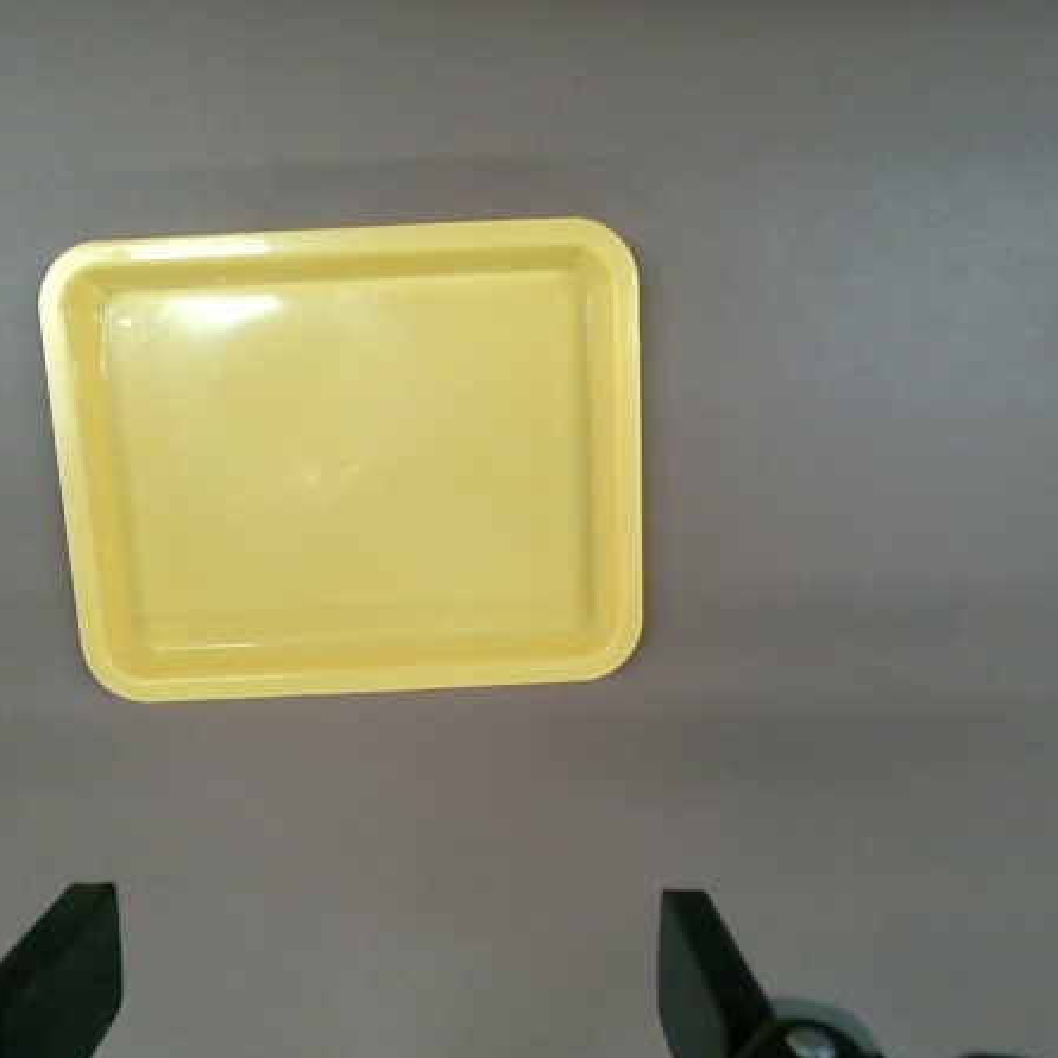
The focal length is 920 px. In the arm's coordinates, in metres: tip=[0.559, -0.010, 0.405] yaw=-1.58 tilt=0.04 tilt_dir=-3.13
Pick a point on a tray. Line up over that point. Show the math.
Tray: pixel (350, 445)
Going straight down, the gripper lands at: (435, 568)
Offset right in the picture ≈ -0.050 m
Offset up in the picture ≈ 0.076 m
Picture right, in the arm's axes = (cos(yaw), sin(yaw)) = (cos(-1.58), sin(-1.58)) = (-0.009, -1.000)
Picture up, in the arm's axes = (-sin(yaw), cos(yaw)) = (1.000, -0.009)
Move = offset right × picture right + offset up × picture up = -0.050 × (-0.009, -1.000) + 0.076 × (1.000, -0.009) = (0.076, 0.049) m
New position = tip + move = (0.559, -0.010) + (0.076, 0.049) = (0.635, 0.039) m
Distance to move = √(0.076² + 0.049²) = 0.090 m
Lined up before moving (within 0.02 m)? 0.090 ≥ 0.02, so no
